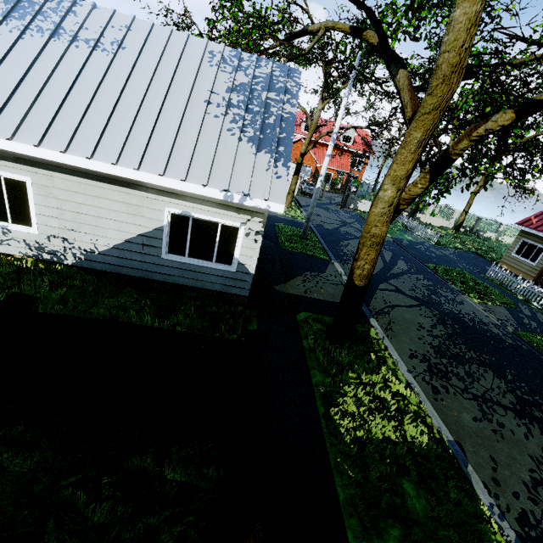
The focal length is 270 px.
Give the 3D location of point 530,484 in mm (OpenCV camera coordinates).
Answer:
(5076, 4162, 5316)

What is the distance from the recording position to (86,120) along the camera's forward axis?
19.7 feet

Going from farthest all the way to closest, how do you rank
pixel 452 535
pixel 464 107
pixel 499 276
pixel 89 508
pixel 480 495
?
pixel 499 276, pixel 464 107, pixel 480 495, pixel 452 535, pixel 89 508

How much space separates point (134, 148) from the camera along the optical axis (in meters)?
6.03

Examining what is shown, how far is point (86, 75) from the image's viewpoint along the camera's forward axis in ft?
21.0

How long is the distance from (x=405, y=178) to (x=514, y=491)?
249 inches

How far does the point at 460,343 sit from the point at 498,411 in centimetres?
298

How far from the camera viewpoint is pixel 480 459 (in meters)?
5.55

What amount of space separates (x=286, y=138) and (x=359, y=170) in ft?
134

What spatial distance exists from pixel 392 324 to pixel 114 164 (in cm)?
959

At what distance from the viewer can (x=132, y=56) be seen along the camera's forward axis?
6828 mm

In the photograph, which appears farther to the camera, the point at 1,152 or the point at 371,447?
the point at 1,152

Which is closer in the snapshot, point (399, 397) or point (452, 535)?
point (452, 535)

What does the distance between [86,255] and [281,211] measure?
5237 mm

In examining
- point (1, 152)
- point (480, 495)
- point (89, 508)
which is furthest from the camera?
point (1, 152)

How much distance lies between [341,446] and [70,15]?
11.8 meters

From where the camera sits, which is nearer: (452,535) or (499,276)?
(452,535)

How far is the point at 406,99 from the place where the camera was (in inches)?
223

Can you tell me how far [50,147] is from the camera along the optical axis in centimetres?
561

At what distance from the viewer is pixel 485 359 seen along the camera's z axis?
9016 mm

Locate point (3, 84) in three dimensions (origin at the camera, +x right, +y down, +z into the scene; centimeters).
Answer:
(-578, -404, 586)

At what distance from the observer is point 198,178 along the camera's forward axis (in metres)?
6.12

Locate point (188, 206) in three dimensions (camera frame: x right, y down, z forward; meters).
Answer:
(-2.05, -1.61, 6.74)
